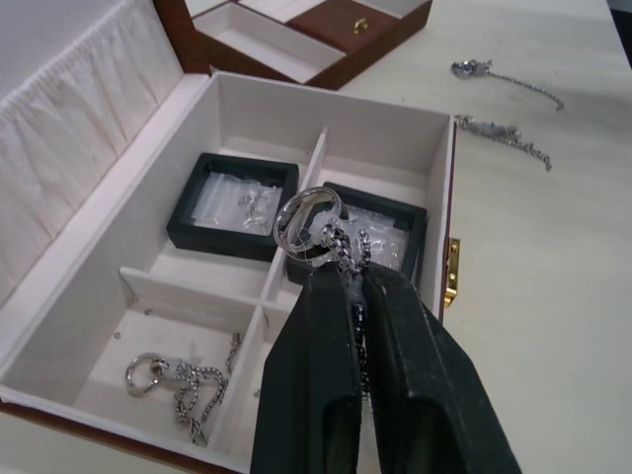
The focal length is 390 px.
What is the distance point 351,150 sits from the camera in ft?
0.931

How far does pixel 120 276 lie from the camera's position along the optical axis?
207mm

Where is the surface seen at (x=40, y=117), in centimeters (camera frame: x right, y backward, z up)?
(-13.1, -18.3, 5.6)

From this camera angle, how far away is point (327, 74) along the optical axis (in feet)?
1.101

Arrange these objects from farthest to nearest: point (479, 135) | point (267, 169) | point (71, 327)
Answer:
point (479, 135), point (267, 169), point (71, 327)

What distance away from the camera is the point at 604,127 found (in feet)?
1.093

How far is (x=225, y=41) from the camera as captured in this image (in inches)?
15.54

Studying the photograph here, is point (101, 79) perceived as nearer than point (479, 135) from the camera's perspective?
Yes

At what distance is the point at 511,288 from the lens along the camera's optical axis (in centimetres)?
23.9

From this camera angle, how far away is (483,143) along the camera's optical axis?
31.9cm

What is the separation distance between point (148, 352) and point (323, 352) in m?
0.170

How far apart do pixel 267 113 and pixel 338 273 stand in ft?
0.736

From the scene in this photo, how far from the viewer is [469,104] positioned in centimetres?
35.1

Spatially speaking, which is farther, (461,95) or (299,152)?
(461,95)

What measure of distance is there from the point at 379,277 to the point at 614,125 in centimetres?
36.6

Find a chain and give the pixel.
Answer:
[325, 232]

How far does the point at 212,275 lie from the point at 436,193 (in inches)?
5.57

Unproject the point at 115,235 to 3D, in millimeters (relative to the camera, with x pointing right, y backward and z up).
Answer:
(-104, -199, 0)
